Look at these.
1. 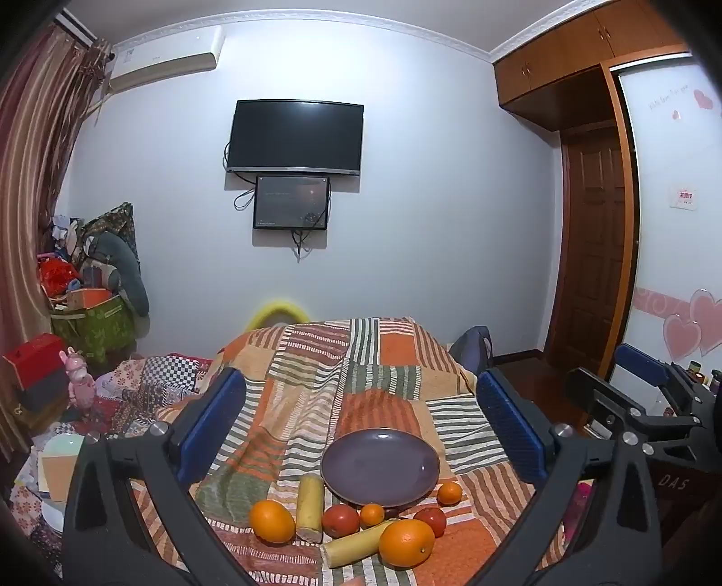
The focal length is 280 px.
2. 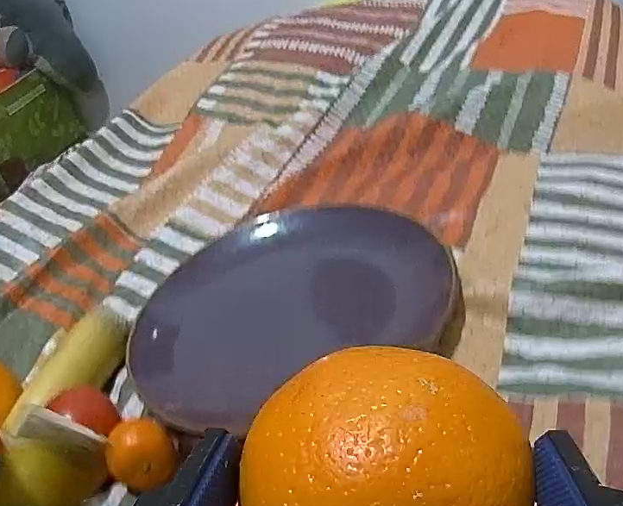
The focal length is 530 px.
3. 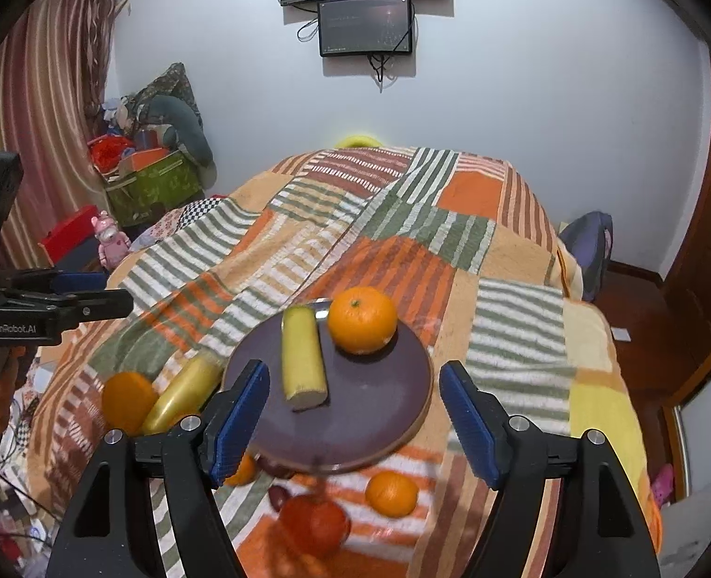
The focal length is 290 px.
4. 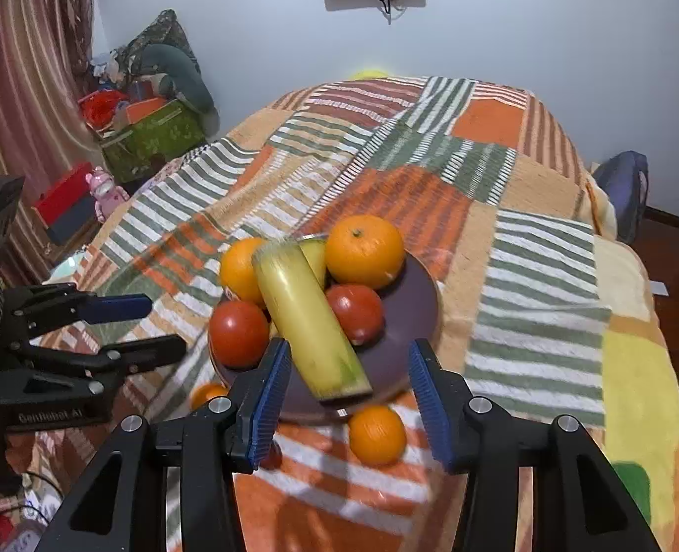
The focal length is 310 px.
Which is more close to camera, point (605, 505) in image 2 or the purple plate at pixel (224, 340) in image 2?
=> point (605, 505) in image 2
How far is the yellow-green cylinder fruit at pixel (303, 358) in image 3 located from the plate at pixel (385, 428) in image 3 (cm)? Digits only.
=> 9
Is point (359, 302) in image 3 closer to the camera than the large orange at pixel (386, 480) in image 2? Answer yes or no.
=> No.
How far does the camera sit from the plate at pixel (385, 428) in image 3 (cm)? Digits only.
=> 21
